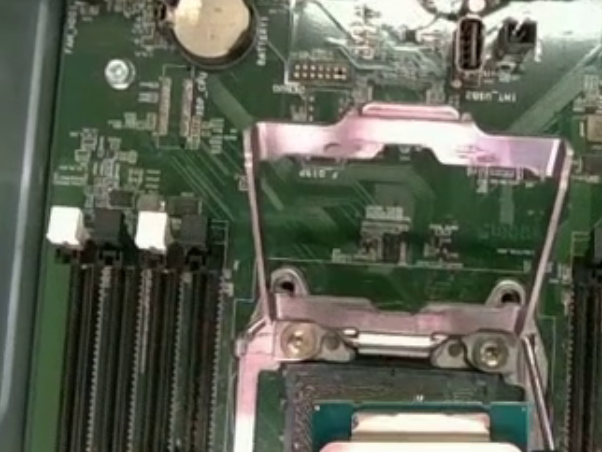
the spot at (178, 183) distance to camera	19.2 cm
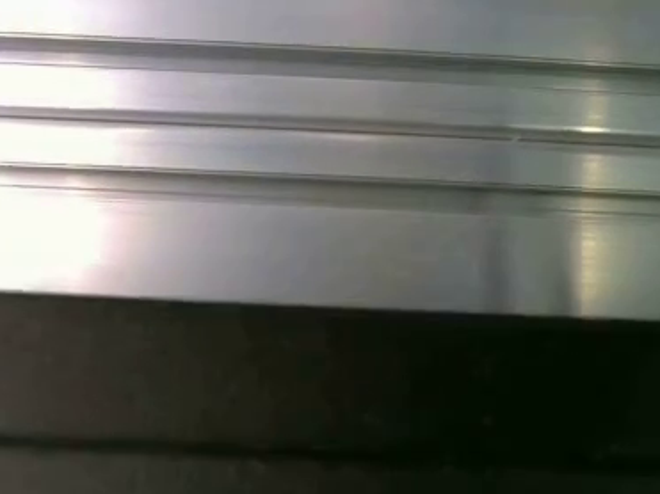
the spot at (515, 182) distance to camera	22.3 cm
